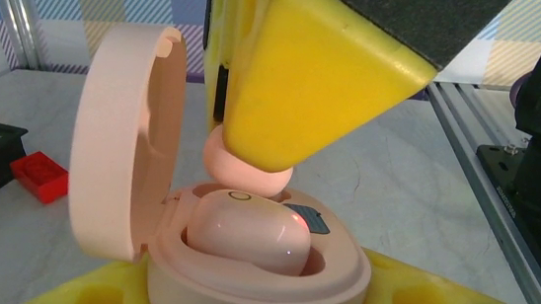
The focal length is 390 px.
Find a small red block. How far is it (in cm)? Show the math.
Pixel: (38, 176)
Edge pixels: (28, 190), (55, 161)
Size in pixels = √((55 - 28)² + (190 - 161)²) = 40 px
Real size ≈ 3.7 cm
Depth = focal length · real size / size in pixels = 390 · 3.7 / 40 = 36.1 cm
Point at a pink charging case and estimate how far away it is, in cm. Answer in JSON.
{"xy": [260, 287], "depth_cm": 5.2}
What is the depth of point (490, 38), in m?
0.602
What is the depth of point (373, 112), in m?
0.071
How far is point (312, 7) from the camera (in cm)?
6.1
